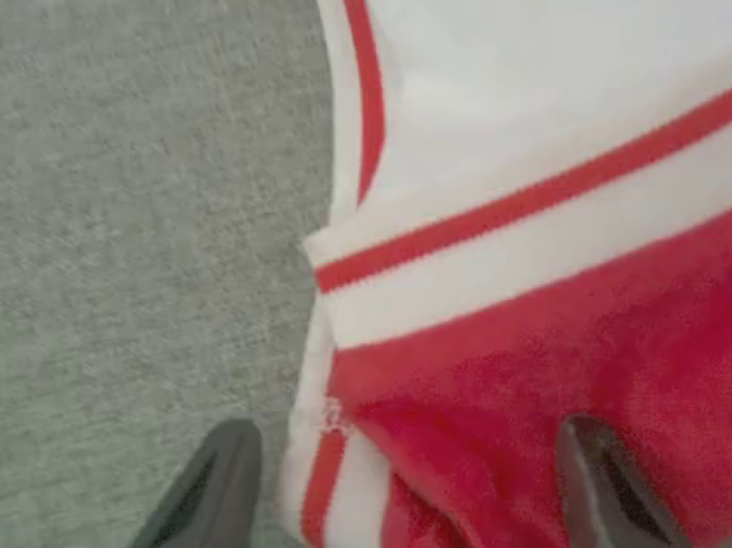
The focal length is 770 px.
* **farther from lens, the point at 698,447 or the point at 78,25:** point at 78,25
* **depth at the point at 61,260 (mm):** 126
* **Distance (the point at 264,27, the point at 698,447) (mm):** 100
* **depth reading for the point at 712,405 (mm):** 96
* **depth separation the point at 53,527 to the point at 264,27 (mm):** 29
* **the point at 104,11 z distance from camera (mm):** 146
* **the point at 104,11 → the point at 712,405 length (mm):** 123
